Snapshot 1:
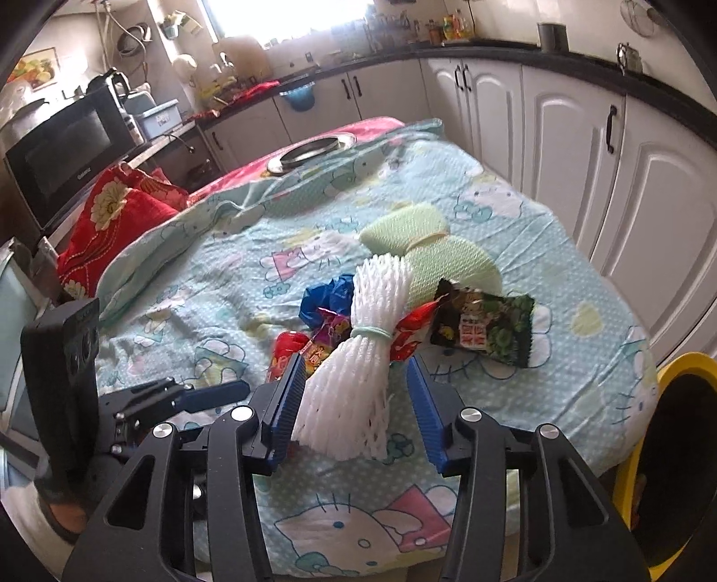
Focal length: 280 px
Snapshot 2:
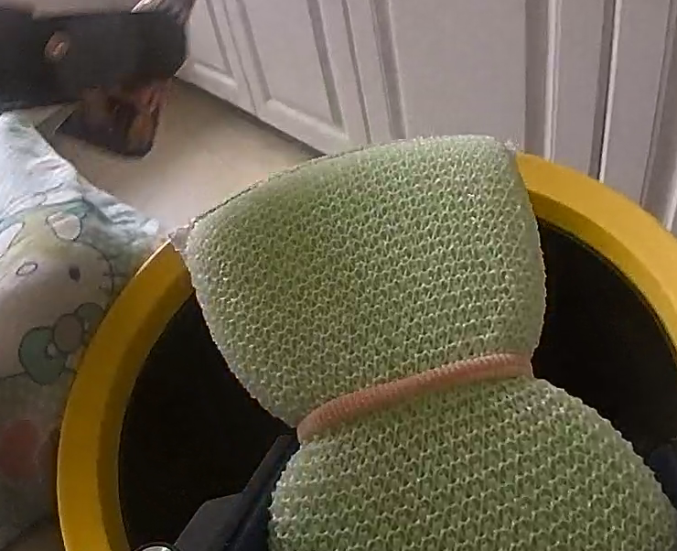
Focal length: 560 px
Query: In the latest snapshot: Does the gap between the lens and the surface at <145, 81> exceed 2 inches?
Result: yes
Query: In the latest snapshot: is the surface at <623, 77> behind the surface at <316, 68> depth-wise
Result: no
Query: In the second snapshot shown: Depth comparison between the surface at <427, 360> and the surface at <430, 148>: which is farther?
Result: The surface at <430, 148> is the more distant one.
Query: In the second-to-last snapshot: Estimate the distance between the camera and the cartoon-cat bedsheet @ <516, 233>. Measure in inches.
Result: It's 9.5 inches away.
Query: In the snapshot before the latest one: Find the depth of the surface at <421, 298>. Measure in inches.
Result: Roughly 7.5 inches.
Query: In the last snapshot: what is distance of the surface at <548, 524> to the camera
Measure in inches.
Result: Around 3.0 inches.
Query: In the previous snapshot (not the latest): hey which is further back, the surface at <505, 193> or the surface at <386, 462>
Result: the surface at <505, 193>
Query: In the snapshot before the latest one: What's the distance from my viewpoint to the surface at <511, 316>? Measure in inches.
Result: 6.6 inches or so.
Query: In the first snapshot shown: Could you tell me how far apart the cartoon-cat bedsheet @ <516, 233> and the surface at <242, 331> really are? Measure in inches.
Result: It comes to 11.6 inches.
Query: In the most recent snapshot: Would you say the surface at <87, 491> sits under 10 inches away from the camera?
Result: yes
